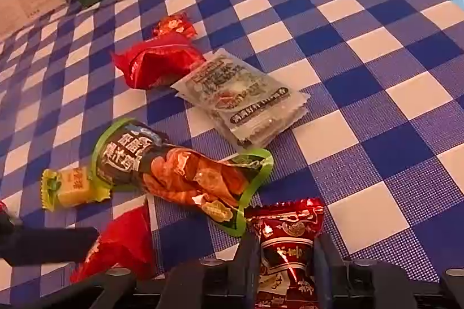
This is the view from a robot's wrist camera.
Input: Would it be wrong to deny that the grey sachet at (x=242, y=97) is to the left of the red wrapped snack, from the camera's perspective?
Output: No
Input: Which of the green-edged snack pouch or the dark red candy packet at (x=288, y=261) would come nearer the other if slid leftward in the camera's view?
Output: The dark red candy packet
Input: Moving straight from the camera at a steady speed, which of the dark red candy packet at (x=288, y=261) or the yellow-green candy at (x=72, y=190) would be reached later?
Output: The yellow-green candy
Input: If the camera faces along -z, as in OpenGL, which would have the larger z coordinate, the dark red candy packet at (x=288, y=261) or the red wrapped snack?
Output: The dark red candy packet
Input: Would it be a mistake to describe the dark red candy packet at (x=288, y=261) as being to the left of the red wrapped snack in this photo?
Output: Yes
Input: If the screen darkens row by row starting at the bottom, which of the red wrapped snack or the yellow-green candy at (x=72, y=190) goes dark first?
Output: The yellow-green candy
